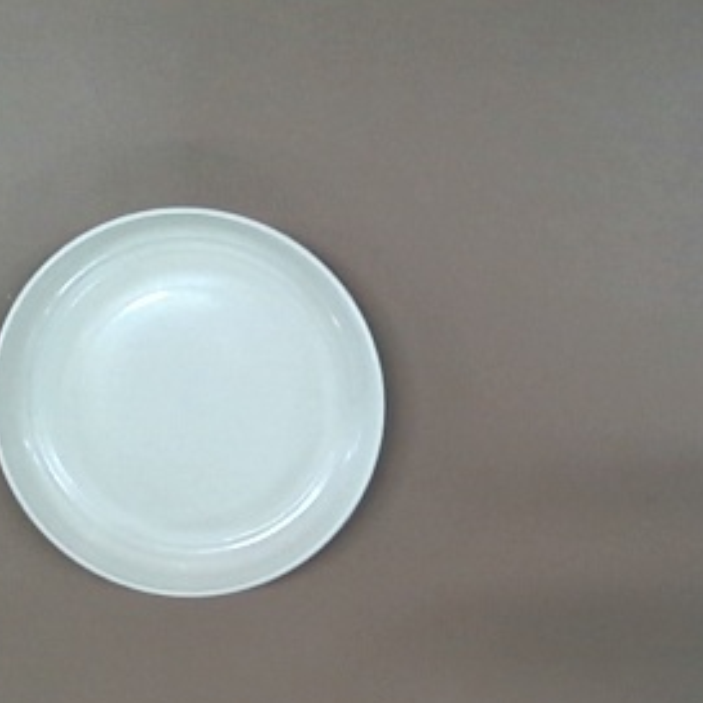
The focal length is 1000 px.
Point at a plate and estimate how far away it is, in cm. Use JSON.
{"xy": [186, 379], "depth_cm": 52.1}
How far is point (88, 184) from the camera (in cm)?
50.5
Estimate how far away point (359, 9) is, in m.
0.492
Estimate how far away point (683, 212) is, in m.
0.515
